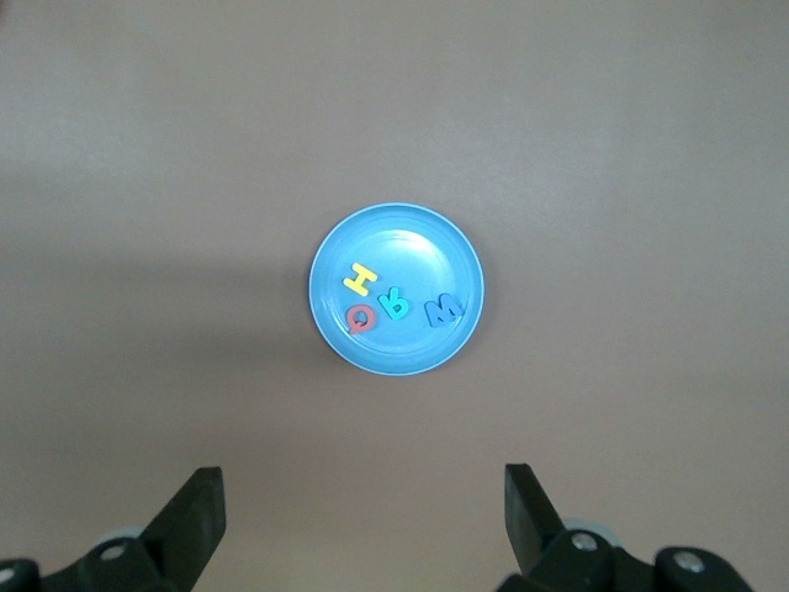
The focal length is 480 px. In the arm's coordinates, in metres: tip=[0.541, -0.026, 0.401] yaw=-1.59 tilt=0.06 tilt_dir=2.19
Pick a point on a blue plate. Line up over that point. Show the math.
Blue plate: at (396, 276)
Spot straight below the gripper: (401, 297)
Error right in the picture: about -0.005 m
Error up in the picture: about 0.024 m
Picture right, in the arm's axes = (cos(yaw), sin(yaw)) = (cos(-1.59), sin(-1.59)) = (-0.019, -1.000)
Picture up, in the arm's axes = (-sin(yaw), cos(yaw)) = (1.000, -0.019)
Move = error right * picture right + error up * picture up = -0.005 * (-0.019, -1.000) + 0.024 * (1.000, -0.019) = (0.024, 0.005) m
Goal = tip + move = (0.541, -0.026) + (0.024, 0.005) = (0.565, -0.021) m
Distance to move = sqrt(0.024^2 + 0.005^2) = 0.025 m
Lined up before moving (within 0.02 m)? 0.025 >= 0.02, so no
